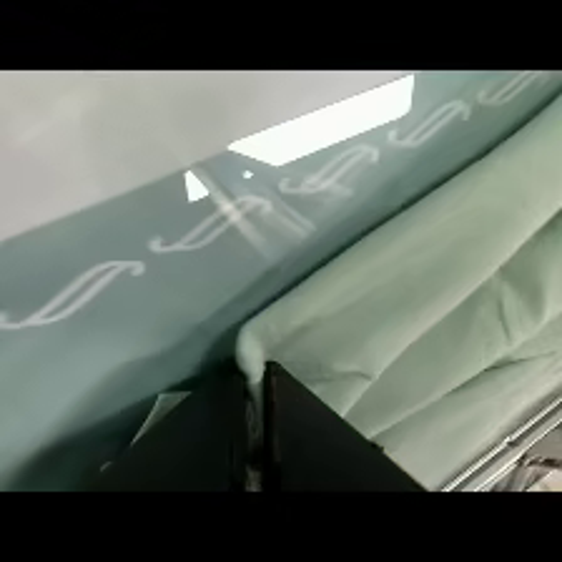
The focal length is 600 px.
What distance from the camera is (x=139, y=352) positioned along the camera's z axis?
161mm

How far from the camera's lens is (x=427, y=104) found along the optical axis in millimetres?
172

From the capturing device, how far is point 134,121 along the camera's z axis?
123 mm

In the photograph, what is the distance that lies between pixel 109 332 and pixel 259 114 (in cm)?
6.5

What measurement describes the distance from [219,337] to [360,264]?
0.162ft

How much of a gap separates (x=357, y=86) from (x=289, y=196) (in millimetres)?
33

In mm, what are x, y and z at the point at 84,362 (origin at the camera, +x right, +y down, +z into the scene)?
(-45, 18, 152)

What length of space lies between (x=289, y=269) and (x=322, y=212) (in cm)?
2.0

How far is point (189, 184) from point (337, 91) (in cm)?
4.4

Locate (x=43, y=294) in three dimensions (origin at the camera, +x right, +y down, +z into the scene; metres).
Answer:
(-0.048, 0.001, 0.133)

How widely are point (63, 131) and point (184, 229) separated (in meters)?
0.040

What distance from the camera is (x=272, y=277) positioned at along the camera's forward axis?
0.176 metres

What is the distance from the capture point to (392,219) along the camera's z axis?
0.190m

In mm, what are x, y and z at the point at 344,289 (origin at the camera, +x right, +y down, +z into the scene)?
(26, 0, 188)

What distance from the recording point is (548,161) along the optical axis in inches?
8.26

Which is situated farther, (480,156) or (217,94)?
(480,156)

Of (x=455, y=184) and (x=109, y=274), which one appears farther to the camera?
(x=455, y=184)

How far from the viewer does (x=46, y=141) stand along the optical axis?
11.4 centimetres

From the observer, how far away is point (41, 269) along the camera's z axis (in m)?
0.129

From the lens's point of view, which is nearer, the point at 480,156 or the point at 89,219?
the point at 89,219

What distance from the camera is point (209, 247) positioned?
155mm
